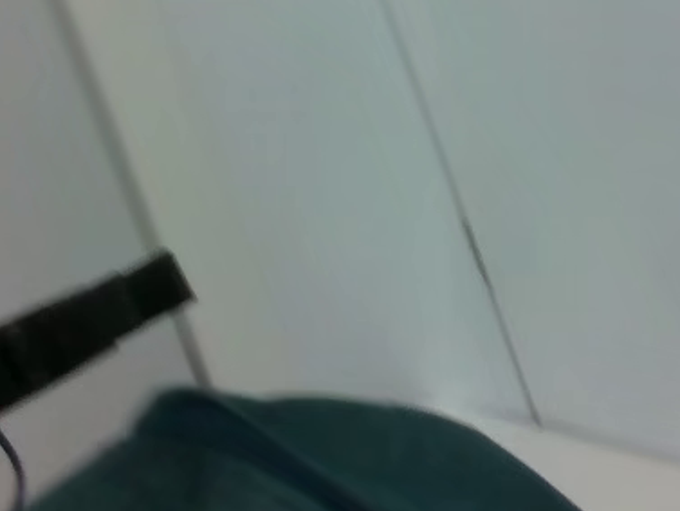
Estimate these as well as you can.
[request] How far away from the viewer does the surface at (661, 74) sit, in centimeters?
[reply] It's about 51.4 centimeters away.
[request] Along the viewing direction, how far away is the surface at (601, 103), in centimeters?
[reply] Approximately 56.0 centimeters.
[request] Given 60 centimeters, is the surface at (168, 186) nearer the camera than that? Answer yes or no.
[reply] no
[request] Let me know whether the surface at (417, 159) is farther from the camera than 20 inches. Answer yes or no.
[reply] yes
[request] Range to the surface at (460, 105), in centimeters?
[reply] It's roughly 67.4 centimeters from the lens.
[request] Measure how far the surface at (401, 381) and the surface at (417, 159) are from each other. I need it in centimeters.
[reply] It's about 22.4 centimeters.
